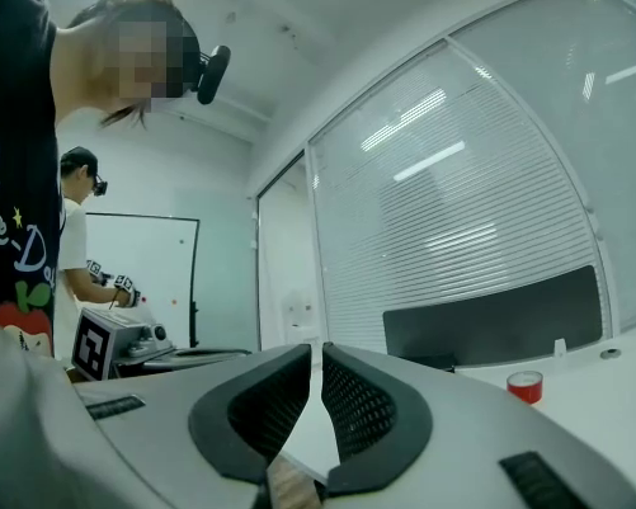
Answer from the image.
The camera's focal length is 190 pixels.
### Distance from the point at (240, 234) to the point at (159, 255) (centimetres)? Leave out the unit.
85.8

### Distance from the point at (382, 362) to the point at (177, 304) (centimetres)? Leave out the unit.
124.5

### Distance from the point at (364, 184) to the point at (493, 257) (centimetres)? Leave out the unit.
67.1

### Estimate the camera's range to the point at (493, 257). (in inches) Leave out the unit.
19.8

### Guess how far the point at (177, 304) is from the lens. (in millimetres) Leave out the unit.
958

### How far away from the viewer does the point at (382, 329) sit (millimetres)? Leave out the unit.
777

